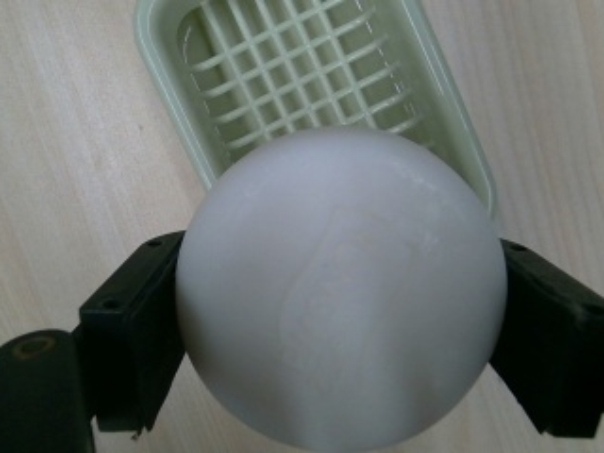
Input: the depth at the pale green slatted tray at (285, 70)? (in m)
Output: 0.145 metres
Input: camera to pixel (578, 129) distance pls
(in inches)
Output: 6.5 inches
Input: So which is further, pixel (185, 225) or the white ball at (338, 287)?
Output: pixel (185, 225)
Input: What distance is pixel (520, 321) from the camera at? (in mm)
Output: 79 millimetres
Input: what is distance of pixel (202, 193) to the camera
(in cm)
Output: 16.3 centimetres
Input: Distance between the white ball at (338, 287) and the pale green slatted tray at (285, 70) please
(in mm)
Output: 101 millimetres
